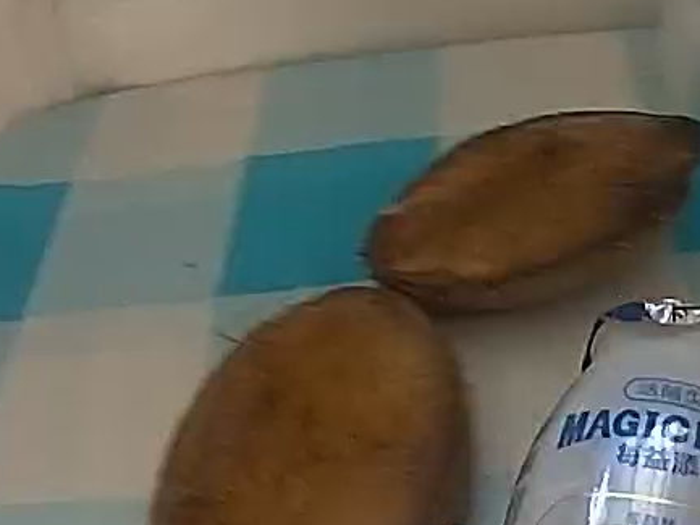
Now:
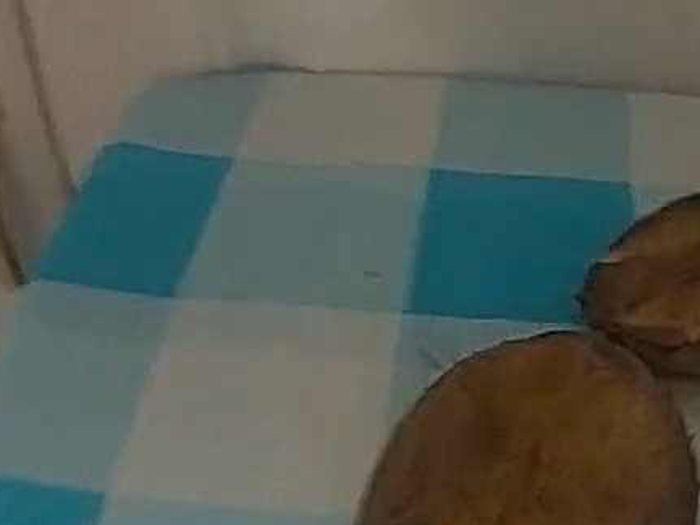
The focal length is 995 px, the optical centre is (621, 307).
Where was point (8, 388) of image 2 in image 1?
out of view
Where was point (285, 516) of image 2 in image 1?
[110, 502]
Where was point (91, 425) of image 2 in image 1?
out of view
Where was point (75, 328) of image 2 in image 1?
out of view
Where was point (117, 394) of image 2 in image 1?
out of view
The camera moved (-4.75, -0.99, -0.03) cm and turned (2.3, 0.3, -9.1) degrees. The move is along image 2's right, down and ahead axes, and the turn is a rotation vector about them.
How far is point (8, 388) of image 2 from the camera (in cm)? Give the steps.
Match in image 1: out of view, so can't triangulate
Estimated depth ≈ 19.2 cm
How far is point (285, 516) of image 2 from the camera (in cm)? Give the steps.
Match in image 1: (110, 502)
Lens distortion: too large to triangulate
Estimated depth ≈ 18.2 cm
